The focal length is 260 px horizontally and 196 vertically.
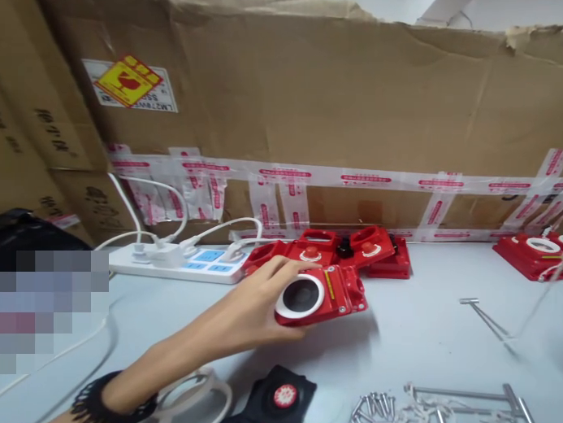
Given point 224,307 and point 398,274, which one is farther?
point 398,274

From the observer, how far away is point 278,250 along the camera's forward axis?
1.478 feet

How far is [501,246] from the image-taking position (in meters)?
0.410

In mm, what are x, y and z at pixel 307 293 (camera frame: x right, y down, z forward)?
(27, 111, 270)

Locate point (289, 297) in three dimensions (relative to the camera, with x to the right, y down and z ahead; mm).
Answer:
(9, 119, 283)

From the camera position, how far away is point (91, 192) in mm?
569

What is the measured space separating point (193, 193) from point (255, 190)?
0.120 m

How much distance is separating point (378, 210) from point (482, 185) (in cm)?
20.0

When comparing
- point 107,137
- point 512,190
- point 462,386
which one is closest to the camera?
point 462,386

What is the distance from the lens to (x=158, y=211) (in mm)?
572

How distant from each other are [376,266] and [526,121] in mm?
390

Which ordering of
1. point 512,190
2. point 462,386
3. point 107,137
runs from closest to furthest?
point 462,386, point 512,190, point 107,137

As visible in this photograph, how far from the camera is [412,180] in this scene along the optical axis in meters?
0.388

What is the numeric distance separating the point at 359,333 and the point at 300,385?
0.092 meters

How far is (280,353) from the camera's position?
0.302 metres

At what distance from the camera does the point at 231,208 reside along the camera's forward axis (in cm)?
53.0

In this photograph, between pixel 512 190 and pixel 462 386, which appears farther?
pixel 512 190

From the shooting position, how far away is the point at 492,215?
0.411 metres

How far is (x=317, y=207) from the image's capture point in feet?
1.585

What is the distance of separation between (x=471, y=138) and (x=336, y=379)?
454 mm

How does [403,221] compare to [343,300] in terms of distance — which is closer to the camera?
[343,300]

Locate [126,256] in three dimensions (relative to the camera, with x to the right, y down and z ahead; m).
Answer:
(-0.233, 0.098, 0.535)

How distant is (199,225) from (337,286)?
1.224ft
